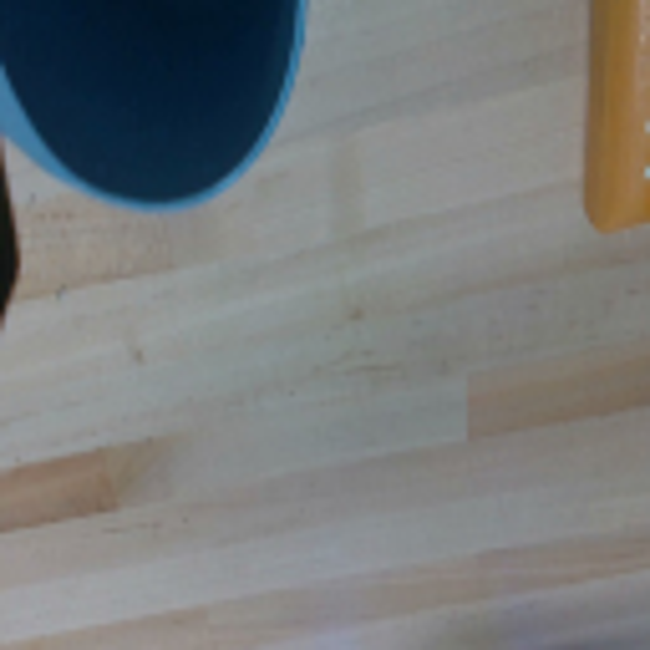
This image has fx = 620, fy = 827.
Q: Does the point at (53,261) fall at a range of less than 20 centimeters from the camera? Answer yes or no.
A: no
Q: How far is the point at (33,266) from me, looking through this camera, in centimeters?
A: approx. 28.5 centimeters
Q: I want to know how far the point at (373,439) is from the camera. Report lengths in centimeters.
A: approx. 34.1 centimeters
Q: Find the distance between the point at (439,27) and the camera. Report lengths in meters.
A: approx. 0.245 meters
